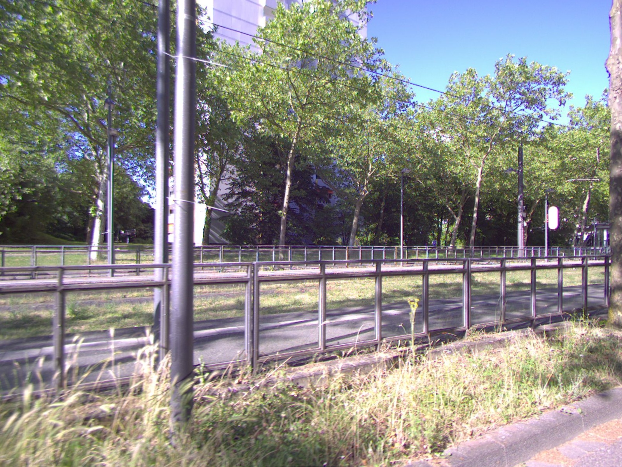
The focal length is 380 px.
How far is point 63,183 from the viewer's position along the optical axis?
33672mm

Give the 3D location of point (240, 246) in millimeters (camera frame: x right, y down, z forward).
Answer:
(-2718, 494, 14638)

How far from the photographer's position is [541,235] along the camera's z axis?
69.1 meters

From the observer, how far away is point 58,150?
25917 mm

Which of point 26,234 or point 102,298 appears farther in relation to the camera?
point 26,234

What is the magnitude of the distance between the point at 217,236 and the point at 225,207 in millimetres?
4981

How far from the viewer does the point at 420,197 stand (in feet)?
143

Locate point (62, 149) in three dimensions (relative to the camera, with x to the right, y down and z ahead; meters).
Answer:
(-16.89, -5.47, 26.04)

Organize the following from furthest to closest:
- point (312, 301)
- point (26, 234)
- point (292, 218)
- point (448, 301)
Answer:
point (292, 218)
point (26, 234)
point (312, 301)
point (448, 301)

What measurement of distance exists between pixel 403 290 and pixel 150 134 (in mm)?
8680

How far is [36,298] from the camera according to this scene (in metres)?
8.94

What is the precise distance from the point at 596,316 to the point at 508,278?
8.28 m

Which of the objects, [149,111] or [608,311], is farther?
[608,311]

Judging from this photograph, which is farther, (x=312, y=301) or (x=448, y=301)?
(x=312, y=301)

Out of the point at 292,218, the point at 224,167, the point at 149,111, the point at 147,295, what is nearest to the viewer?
the point at 149,111

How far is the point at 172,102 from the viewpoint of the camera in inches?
88.8

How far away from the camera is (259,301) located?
28.5 ft

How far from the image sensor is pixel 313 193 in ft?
149

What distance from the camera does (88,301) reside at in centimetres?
864

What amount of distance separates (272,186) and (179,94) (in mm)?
38487

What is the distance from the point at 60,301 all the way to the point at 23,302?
1.12 meters

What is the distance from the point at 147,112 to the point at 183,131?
1004 mm

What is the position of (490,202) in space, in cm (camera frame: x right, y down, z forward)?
(2456, -406, 5237)
